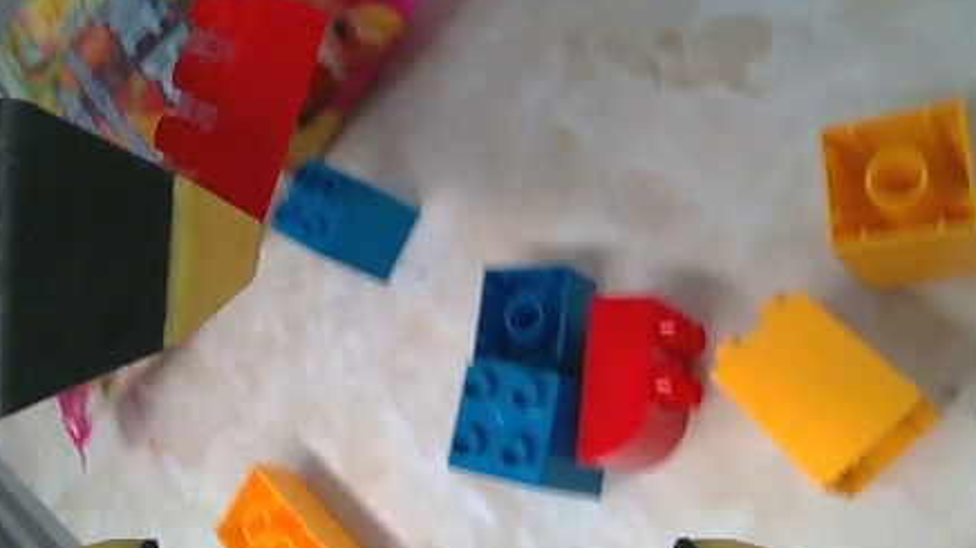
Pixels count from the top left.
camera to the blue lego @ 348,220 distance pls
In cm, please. 31.6 centimeters
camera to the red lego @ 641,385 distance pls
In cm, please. 23.5 centimeters
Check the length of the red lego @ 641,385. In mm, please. 48 millimeters
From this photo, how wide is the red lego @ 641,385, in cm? 3.3 centimeters
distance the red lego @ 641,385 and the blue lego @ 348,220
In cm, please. 12.6 centimeters
